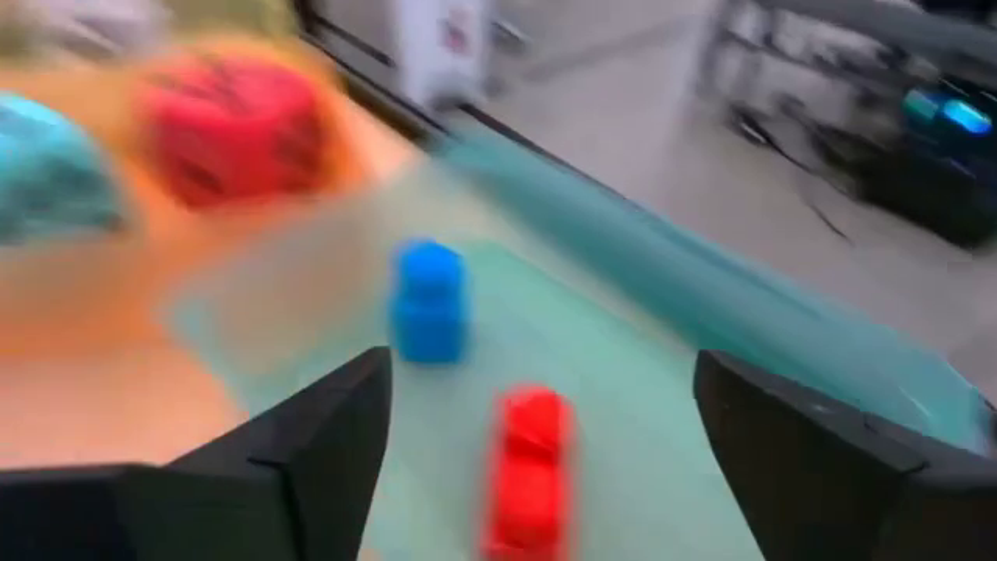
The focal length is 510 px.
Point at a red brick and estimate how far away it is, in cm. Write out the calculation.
Location: (530, 454)
Edges: (488, 472), (569, 476)
Span in the image = sqrt((569 - 488)**2 + (476 - 472)**2) = 81 px
True span ~ 3.0 cm
Distance from the camera = focal length * true span / span in the image = 510 * 3.0 / 81 = 18.9 cm
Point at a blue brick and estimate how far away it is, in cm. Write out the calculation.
Location: (429, 304)
Edges: (391, 301), (469, 301)
Span in the image = 469 - 391 = 78 px
True span ~ 3.6 cm
Distance from the camera = focal length * true span / span in the image = 510 * 3.6 / 78 = 23.5 cm
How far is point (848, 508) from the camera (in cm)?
6.7
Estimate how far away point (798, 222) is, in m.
1.776
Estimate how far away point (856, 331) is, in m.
0.210
